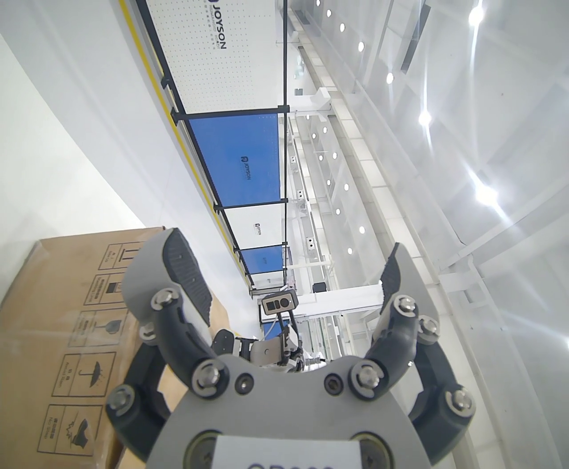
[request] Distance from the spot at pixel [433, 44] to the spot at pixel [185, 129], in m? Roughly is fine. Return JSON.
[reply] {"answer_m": 5.14}
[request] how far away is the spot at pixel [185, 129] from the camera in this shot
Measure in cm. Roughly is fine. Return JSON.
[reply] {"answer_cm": 226}
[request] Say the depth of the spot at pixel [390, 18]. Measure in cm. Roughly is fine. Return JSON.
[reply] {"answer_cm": 461}
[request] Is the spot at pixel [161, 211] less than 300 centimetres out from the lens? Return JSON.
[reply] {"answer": true}
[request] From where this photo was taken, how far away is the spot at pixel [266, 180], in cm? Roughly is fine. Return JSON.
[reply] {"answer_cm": 302}
